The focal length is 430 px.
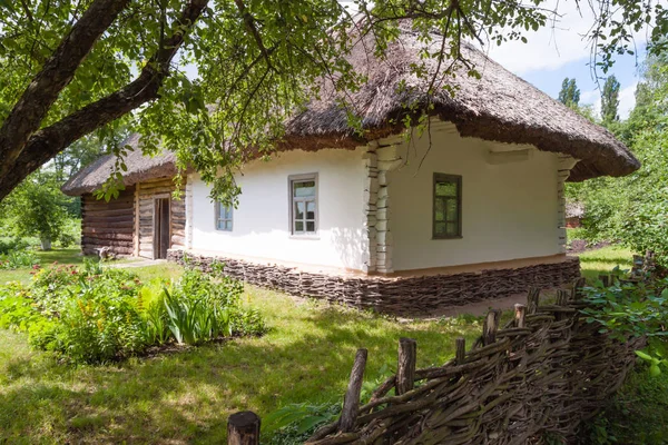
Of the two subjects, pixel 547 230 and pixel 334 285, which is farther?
pixel 547 230

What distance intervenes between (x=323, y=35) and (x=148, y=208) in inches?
385

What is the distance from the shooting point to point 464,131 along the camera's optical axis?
5.76 metres

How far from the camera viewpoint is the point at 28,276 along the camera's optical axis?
8.95m

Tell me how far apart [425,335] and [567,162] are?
666 centimetres

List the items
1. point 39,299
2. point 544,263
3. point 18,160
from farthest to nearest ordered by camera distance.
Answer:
point 544,263 → point 39,299 → point 18,160

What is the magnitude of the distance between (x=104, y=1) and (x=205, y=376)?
2760 mm

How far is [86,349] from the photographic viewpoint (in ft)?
12.2

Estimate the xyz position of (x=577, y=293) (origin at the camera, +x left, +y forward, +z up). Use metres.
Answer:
(-1.50, 2.63, -0.44)

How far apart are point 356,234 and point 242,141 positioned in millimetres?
2195

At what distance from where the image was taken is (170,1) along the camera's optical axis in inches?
100.0

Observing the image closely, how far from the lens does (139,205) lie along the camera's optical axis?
40.1 ft

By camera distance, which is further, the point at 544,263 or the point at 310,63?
the point at 544,263

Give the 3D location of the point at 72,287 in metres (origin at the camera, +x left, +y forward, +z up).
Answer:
(2.90, 4.75, -0.72)

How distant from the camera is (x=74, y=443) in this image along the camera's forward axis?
2.55 meters

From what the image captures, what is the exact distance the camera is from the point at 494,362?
6.41ft

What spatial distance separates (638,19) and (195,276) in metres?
4.74

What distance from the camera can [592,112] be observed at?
24.5m

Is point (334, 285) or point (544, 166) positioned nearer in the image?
point (334, 285)

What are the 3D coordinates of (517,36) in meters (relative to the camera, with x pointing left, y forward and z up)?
(-1.60, 3.74, 1.63)

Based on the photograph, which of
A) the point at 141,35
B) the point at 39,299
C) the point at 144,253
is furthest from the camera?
the point at 144,253

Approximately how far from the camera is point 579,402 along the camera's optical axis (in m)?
2.70

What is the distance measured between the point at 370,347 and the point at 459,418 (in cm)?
262
